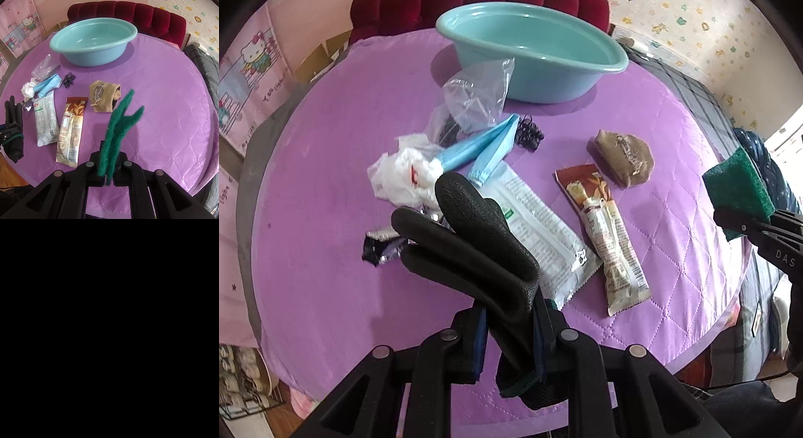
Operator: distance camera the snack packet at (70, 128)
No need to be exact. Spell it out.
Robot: Twenty-one centimetres
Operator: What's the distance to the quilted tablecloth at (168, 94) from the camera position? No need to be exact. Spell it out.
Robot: Twenty-four centimetres
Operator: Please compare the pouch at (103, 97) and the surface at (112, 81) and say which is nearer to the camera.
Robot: The pouch at (103, 97)
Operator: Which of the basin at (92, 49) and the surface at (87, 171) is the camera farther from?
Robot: The basin at (92, 49)
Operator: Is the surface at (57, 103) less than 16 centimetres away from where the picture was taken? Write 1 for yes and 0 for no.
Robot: 0
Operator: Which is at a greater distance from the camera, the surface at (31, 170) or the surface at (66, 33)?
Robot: The surface at (66, 33)
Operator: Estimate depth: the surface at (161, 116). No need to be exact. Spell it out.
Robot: Twenty-one centimetres
